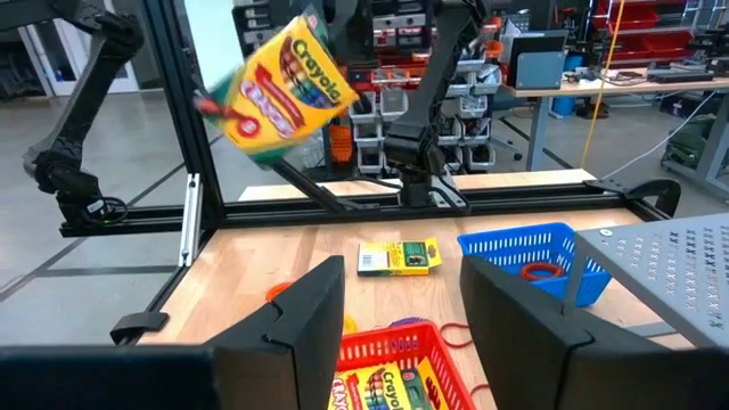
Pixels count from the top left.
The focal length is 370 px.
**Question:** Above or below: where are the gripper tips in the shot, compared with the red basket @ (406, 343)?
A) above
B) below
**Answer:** A)

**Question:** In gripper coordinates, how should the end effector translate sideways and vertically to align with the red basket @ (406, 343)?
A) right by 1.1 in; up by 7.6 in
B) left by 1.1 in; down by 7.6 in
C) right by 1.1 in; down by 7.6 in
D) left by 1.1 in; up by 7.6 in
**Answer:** C)

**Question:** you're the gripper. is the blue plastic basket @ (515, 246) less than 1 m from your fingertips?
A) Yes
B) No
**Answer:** A)

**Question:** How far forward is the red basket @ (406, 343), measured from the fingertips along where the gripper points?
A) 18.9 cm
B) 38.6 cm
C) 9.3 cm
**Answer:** A)

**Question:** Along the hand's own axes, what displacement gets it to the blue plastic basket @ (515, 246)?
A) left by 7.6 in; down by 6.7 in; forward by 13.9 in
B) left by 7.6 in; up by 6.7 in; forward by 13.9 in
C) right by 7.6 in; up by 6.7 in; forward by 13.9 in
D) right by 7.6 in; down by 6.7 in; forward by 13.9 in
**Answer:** D)

